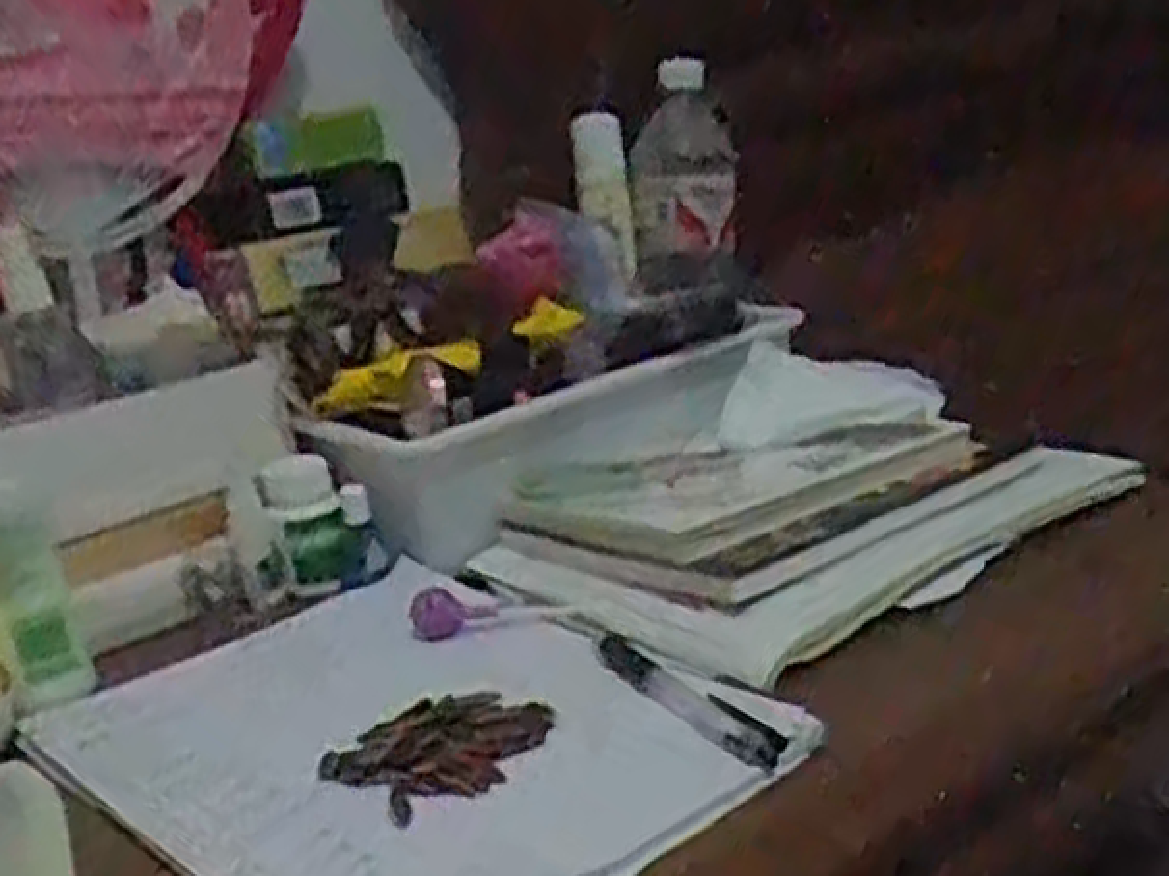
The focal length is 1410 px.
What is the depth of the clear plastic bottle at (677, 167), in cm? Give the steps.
Opposite edges: (683, 56), (683, 277)
True size ≈ 14.7 cm
Apparent size = 277 - 56 = 221 px
Depth = focal length × true size / apparent size = 1410 × 14.7 / 221 = 93.8 cm
